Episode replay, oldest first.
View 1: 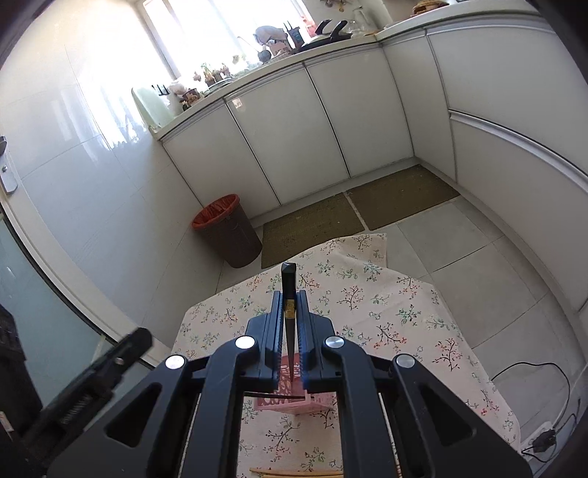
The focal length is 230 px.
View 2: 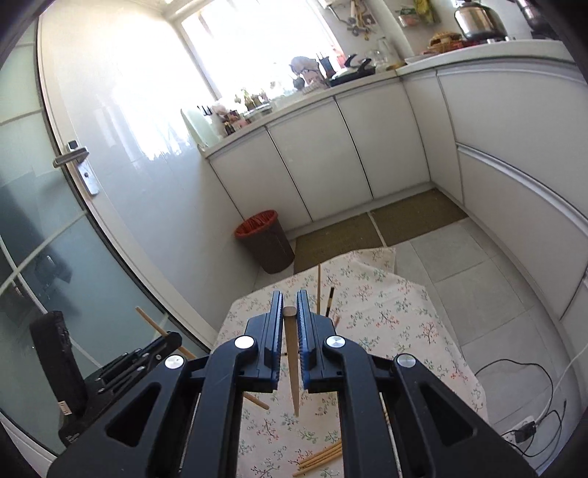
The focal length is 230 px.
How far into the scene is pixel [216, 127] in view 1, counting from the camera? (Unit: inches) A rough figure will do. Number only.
37
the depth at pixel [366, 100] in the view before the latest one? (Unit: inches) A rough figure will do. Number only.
35
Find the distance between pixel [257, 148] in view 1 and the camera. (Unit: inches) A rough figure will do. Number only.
41
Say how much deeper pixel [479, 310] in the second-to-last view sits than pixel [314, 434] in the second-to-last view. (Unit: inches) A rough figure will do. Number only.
8
